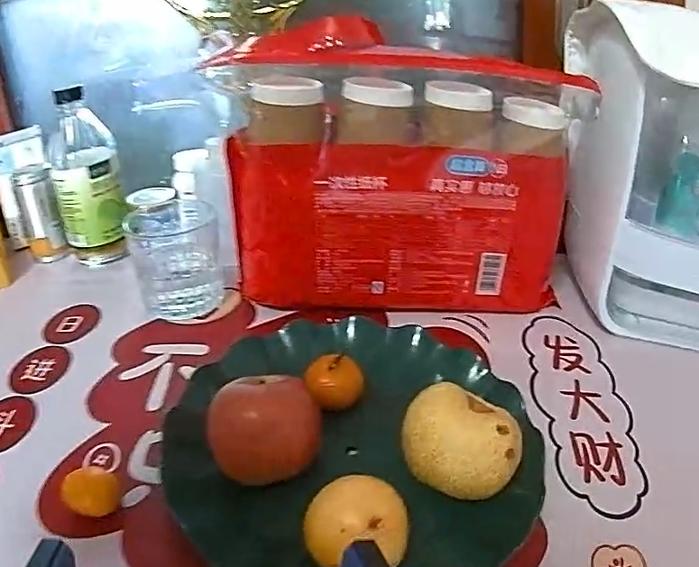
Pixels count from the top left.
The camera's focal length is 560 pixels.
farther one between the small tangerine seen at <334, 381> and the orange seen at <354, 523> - The small tangerine.
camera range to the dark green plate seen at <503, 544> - 26.4cm.
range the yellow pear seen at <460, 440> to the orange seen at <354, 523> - 7.7cm.
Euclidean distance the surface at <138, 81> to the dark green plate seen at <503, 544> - 58.2cm.
